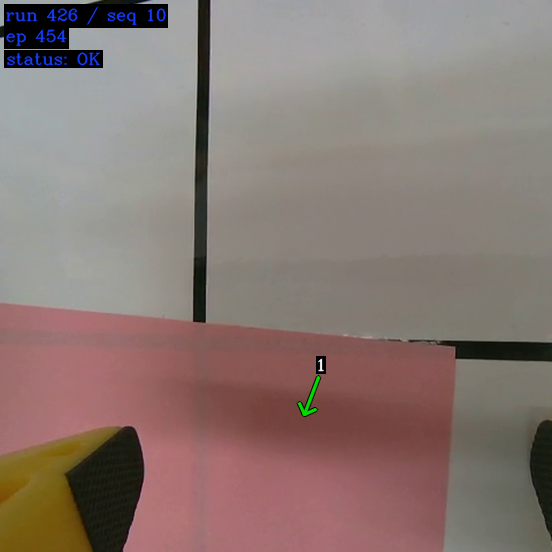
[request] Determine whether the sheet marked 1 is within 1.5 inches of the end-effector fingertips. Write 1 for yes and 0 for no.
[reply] 1
